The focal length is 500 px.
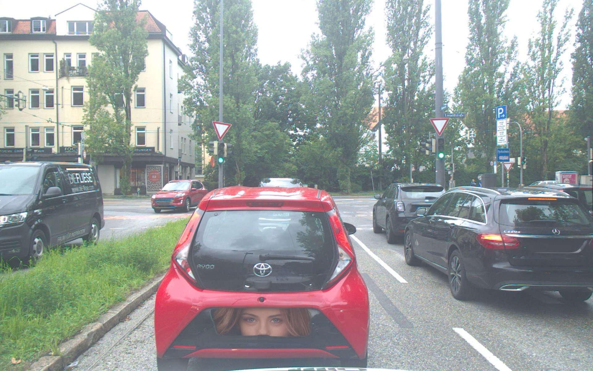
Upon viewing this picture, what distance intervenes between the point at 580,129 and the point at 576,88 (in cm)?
513

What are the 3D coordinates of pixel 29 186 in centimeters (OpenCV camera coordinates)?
(-598, 9, 1098)

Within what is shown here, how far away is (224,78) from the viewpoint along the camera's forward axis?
50312mm

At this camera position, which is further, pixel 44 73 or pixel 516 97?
pixel 44 73

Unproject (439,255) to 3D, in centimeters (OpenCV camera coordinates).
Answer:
(213, 108, 773)

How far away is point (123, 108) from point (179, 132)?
57.7ft

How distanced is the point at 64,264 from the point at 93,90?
5667cm

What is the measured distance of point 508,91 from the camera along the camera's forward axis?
59.1 meters

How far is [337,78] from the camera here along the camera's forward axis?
5160 cm

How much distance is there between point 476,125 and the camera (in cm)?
5929

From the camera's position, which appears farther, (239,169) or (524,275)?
(239,169)

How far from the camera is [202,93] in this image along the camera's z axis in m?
55.7

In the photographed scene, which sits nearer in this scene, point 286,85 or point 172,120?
point 172,120

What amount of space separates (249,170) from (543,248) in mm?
53814

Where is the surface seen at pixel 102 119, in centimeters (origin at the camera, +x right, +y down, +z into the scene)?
(-1942, -583, 4870)

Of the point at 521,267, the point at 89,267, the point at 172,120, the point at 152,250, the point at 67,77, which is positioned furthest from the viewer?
the point at 172,120

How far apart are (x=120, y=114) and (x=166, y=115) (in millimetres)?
7831

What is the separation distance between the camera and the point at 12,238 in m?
8.93

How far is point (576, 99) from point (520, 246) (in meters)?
63.0

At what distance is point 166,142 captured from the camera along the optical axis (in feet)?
197

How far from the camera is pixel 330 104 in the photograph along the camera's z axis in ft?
160

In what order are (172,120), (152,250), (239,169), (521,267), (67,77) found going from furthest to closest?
1. (172,120)
2. (67,77)
3. (239,169)
4. (152,250)
5. (521,267)

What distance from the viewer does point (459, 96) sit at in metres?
58.7
